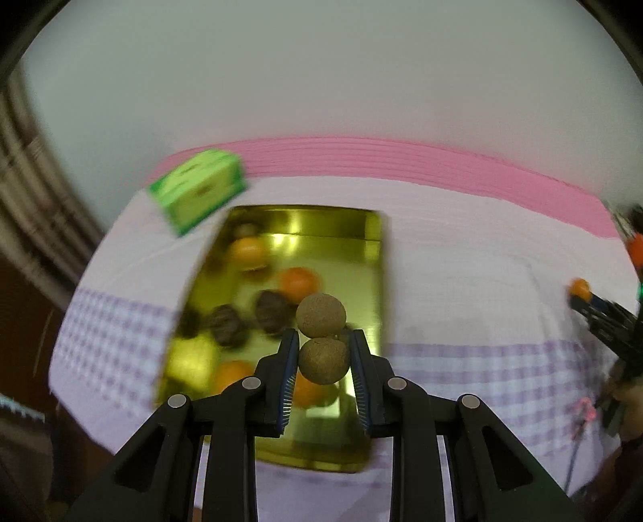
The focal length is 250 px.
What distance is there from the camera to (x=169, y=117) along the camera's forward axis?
413mm

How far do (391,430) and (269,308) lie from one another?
0.164 m

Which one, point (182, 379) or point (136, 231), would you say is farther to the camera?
point (136, 231)

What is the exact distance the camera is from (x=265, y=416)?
65 mm

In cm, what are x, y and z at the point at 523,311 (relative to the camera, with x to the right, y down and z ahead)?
(23.5, 4.7, 21.7)

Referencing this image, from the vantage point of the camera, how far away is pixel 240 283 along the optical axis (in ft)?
0.854

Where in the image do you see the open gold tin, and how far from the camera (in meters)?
(322, 237), 0.289 meters

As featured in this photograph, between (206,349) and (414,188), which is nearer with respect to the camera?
(206,349)

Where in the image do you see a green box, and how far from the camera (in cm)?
(197,191), 29.3 cm

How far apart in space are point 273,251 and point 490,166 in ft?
1.475

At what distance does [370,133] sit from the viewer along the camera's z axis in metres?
0.430

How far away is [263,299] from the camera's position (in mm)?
215

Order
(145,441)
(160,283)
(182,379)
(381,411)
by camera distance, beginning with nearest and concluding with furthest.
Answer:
(145,441), (381,411), (182,379), (160,283)

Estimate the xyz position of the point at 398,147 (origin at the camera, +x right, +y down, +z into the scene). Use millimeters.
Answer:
(145, -236, 412)

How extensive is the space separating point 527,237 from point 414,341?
0.262 meters

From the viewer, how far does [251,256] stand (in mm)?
247

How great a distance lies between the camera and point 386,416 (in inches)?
2.54

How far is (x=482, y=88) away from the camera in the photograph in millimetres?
286

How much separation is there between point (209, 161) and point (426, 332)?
352mm
